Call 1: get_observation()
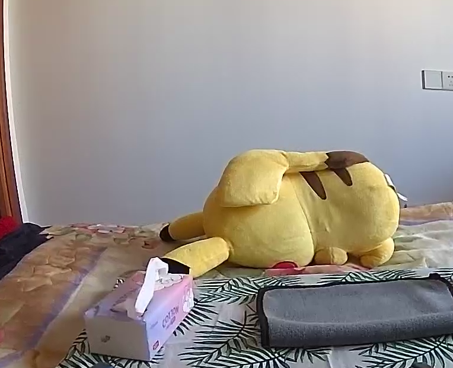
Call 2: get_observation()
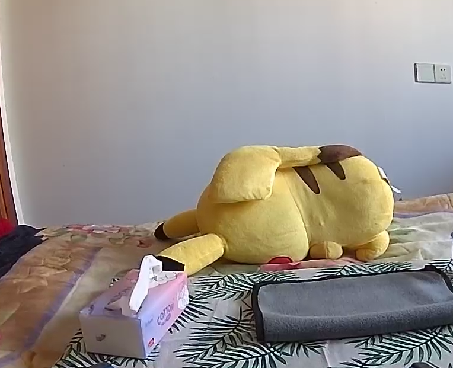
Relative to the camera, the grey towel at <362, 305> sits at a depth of 52.1 cm.
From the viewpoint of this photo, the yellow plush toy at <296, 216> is 78.7 cm away.
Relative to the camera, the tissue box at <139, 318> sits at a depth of 45.4 cm.
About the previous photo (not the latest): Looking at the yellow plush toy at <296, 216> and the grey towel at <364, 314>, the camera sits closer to the grey towel.
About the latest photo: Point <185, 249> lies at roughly 73.5 cm from the camera.
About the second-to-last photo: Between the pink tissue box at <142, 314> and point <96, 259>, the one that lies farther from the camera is point <96, 259>.
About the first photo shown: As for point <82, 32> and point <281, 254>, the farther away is point <82, 32>.
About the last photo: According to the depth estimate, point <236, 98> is 174.5 cm from the camera.
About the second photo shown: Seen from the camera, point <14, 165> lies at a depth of 186.3 cm.
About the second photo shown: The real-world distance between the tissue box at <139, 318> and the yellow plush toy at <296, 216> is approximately 40.9 cm.
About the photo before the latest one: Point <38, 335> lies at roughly 55.4 cm from the camera.
